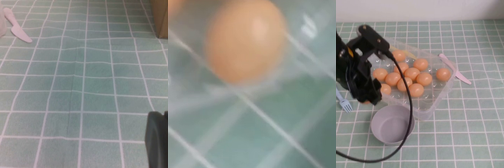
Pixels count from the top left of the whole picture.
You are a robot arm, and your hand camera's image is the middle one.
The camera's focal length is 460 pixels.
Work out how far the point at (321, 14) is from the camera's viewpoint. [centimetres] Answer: 28.7
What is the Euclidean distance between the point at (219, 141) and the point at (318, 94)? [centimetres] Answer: 7.0
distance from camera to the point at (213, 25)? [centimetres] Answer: 25.9
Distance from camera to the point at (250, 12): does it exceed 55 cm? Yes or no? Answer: No
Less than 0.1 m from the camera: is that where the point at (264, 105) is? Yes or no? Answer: No
